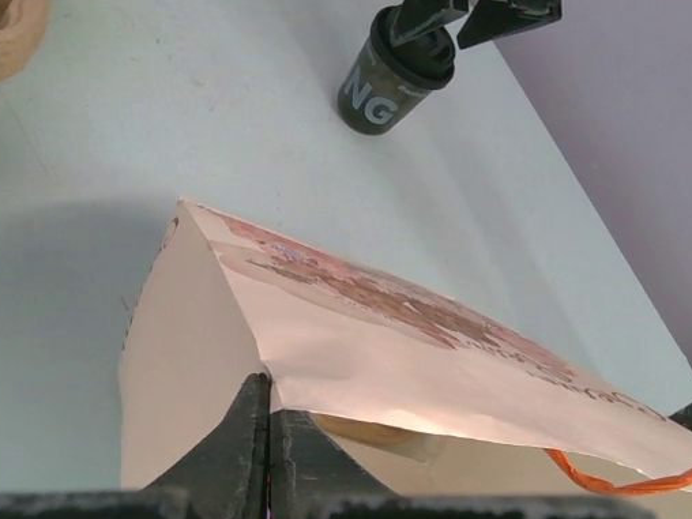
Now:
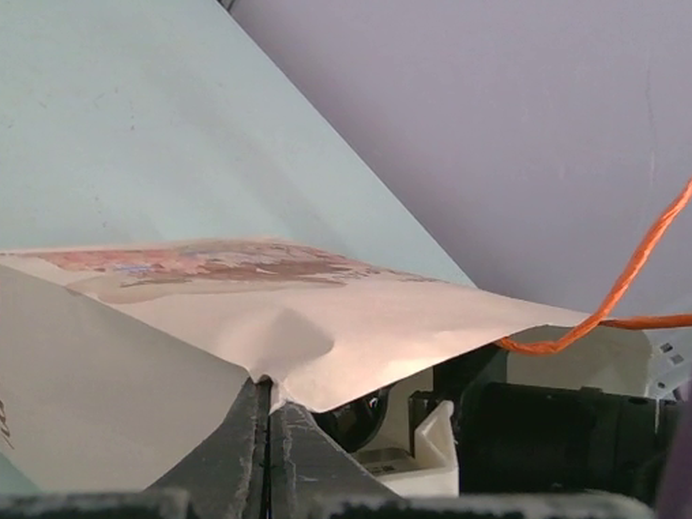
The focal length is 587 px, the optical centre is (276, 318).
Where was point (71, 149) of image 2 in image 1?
[265, 138]
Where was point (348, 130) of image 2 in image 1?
[568, 134]
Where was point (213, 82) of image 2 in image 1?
hidden
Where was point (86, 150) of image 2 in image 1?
[279, 140]
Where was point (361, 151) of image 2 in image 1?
[579, 161]
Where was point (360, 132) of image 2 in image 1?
[582, 139]
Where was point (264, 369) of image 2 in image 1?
moved
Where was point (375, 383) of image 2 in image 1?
moved
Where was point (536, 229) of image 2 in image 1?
out of view
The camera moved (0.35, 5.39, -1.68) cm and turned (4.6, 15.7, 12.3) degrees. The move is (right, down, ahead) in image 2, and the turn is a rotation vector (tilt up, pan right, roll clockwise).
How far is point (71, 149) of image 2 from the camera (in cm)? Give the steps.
Match in image 1: (265, 138)
Lens distortion: small
Corrected for the turn = (265, 138) rotated by (-4.6, -15.7, -12.3) degrees = (67, 205)
Parallax in y = 205 - 149 = 56 px
Pixels from centre = 205 - 318 = -113 px
Depth = (focal length × move down - pixels from centre × move ahead) / parallax = (587 × 5.39 - (-113) × (-1.68)) / 56 = (3163.93 - 189.84) / 56 = 2974.09 / 56 = 53.1 cm
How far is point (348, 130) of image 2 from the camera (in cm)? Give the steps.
Match in image 1: (568, 134)
Lens distortion: small
Corrected for the turn = (568, 134) rotated by (-4.6, -15.7, -12.3) degrees = (349, 161)
Parallax in y = 161 - 130 = 31 px
Pixels from centre = 161 - 318 = -157 px
Depth = (focal length × move down - pixels from centre × move ahead) / parallax = (587 × 5.39 - (-157) × (-1.68)) / 31 = (3163.93 - 263.76) / 31 = 2900.17 / 31 = 93.6 cm
